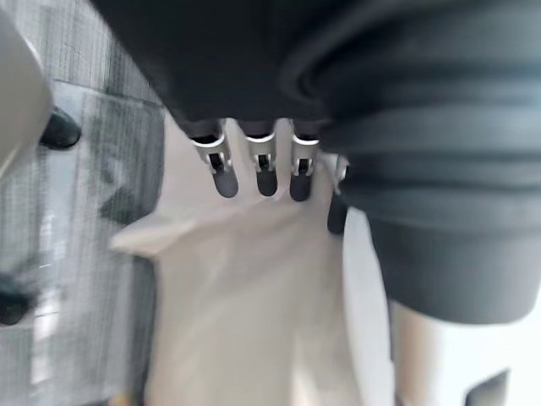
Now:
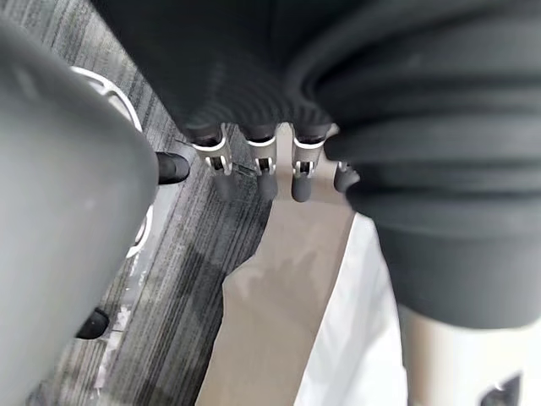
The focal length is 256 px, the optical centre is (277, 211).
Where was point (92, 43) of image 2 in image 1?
out of view
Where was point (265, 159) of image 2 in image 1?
moved
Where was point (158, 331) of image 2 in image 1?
[95, 307]
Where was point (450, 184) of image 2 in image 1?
on the gripper
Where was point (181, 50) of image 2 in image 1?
on the gripper
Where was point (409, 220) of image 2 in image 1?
on the gripper
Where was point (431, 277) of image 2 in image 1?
on the gripper
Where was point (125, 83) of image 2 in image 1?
out of view
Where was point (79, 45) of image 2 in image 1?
out of view
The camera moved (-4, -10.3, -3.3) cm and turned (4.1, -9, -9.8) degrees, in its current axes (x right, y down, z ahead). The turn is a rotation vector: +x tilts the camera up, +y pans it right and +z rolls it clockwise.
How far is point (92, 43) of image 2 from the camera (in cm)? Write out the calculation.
Match in image 1: out of view, so can't triangulate
Estimated depth ≈ 49.5 cm
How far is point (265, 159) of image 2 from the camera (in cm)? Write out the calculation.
Match in image 1: it moved, so can't triangulate
Estimated depth ≈ 15.9 cm
